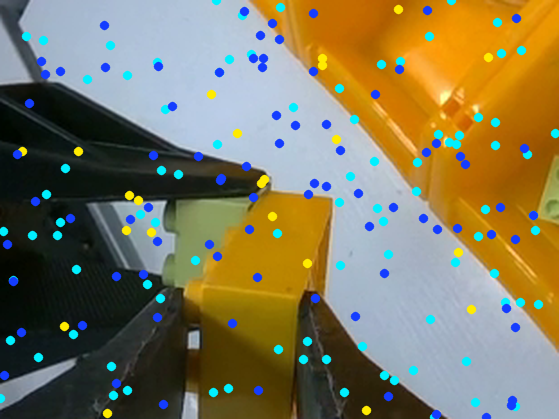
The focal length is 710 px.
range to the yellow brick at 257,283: 14cm.
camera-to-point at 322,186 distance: 45cm.
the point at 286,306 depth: 13cm.
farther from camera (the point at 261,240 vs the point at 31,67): The point at 31,67.
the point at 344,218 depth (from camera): 44cm.
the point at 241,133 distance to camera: 50cm.
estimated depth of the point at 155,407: 10cm.
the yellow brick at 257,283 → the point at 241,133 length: 37cm.
